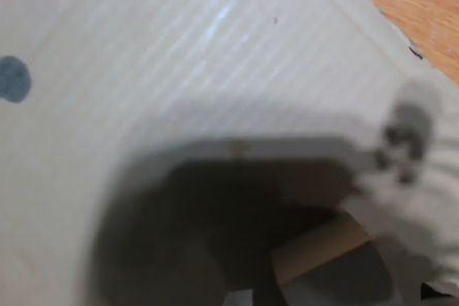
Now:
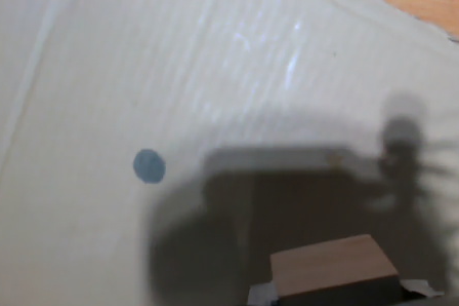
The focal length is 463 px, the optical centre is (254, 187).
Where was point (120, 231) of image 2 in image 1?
out of view
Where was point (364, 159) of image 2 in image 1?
[275, 157]
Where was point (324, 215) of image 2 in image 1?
[210, 207]
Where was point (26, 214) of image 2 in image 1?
out of view
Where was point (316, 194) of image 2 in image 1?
[207, 180]
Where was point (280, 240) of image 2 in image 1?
[149, 221]
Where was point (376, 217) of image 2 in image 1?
[269, 228]
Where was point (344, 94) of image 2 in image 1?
[274, 73]
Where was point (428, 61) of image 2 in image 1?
[380, 67]
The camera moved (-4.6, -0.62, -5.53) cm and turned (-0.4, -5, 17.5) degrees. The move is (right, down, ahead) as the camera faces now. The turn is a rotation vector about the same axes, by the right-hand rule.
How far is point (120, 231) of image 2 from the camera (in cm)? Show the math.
In image 1: out of view, so can't triangulate
Depth ≈ 31.3 cm
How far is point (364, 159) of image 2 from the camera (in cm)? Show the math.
In image 1: (275, 157)
Lens distortion: small
Corrected for the turn = (275, 157) rotated by (0.4, 5, -17.5) degrees = (305, 142)
Shift in x = 305 - 364 = -59 px
Pixels from centre = 305 - 254 = 51 px
Depth = (focal length × move right - pixels from centre × move ahead) / shift = (463 × (-4.6) - 51 × (-5.53)) / (-59) = (-2129.8 - (-282.03)) / (-59) = -1847.77 / (-59) = 31.3 cm
